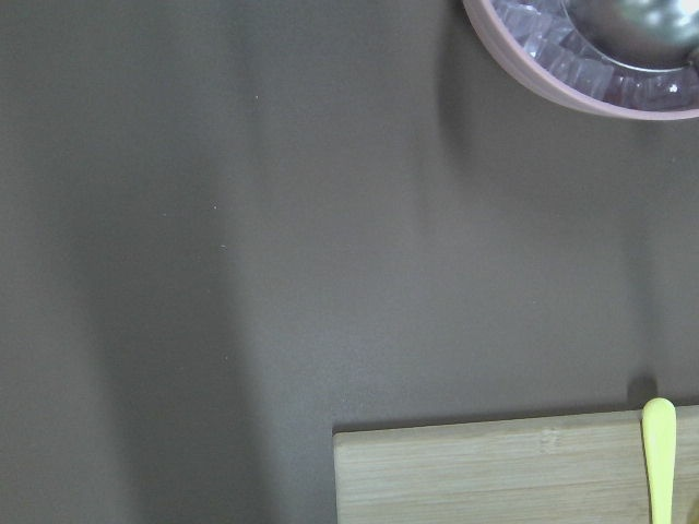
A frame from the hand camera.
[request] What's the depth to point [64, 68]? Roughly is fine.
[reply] ~31 centimetres
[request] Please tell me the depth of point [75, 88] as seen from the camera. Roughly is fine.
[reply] ~31 centimetres
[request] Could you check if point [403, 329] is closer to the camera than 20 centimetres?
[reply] no
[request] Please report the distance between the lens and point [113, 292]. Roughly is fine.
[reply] ~33 centimetres
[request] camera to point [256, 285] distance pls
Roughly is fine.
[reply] ~33 centimetres
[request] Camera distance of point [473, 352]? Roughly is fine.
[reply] ~34 centimetres
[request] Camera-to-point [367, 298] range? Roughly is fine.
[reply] ~34 centimetres
